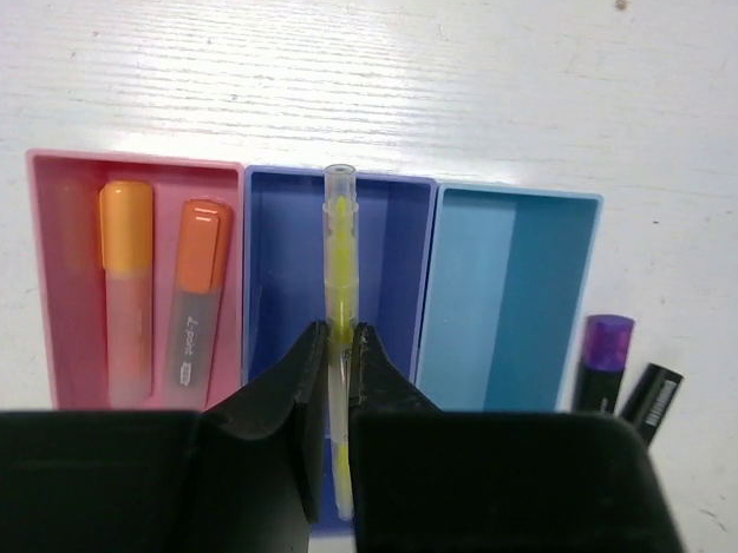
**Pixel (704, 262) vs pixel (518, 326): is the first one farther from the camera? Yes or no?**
yes

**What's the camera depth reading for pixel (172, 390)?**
approx. 24 cm

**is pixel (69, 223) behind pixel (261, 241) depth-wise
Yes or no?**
no

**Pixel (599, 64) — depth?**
approx. 26 cm

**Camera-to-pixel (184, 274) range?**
approx. 23 cm

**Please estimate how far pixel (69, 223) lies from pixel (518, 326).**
approx. 22 cm

